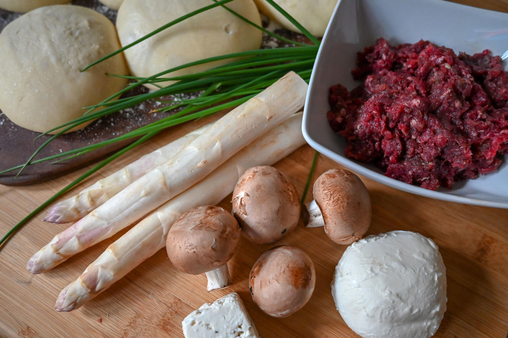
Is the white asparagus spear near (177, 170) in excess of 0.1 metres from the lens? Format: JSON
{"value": true}
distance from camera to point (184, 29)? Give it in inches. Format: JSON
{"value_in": 12.0}
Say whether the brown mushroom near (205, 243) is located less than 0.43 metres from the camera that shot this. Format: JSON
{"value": true}
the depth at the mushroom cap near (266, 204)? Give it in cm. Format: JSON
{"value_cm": 25.6}
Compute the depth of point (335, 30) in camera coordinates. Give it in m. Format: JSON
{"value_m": 0.282}
